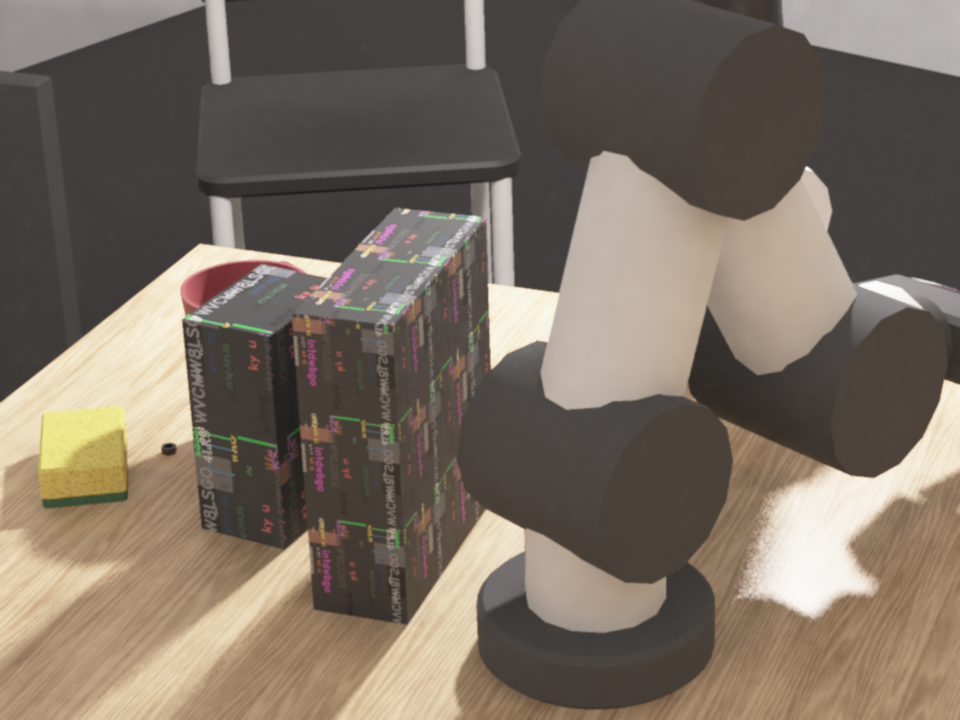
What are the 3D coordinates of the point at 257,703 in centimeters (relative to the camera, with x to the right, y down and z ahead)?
(-12.6, 19.5, 131.6)

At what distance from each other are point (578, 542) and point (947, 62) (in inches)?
144.41

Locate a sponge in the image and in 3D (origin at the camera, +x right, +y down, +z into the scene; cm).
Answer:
[83,457], at (-26.1, 6.4, 152.6)

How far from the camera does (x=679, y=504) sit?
127.6cm

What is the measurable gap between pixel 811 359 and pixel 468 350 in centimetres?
22.5

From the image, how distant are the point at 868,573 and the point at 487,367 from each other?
27.0cm

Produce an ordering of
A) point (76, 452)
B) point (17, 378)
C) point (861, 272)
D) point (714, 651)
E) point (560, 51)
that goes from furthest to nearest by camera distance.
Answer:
point (861, 272)
point (17, 378)
point (76, 452)
point (714, 651)
point (560, 51)

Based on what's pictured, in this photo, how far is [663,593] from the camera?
1.331 meters

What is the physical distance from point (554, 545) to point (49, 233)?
72.40 inches

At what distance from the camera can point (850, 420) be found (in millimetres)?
1324

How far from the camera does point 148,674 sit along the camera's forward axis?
134.6cm

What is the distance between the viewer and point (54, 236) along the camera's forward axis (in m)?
3.010

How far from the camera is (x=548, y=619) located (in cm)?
131.6

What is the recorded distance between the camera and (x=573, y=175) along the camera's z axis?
4.309 metres

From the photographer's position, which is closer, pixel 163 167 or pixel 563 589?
pixel 563 589

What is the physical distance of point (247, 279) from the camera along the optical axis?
1.478 meters

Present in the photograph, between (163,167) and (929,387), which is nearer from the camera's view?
(929,387)

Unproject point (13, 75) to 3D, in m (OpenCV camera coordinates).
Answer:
(-0.593, -0.362, 2.951)
